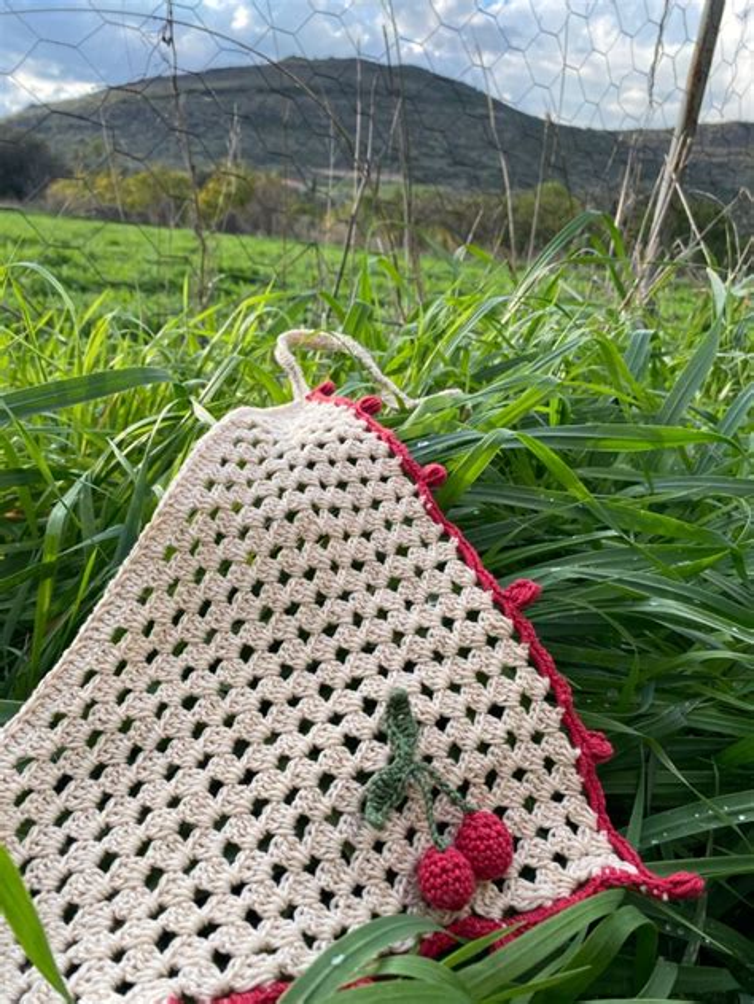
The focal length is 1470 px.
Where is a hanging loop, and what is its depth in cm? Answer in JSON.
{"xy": [331, 346], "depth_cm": 66.8}
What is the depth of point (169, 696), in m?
0.500
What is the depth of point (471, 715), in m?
0.499
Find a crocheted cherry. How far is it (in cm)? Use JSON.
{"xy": [485, 844], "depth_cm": 46.4}
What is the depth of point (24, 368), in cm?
76.8
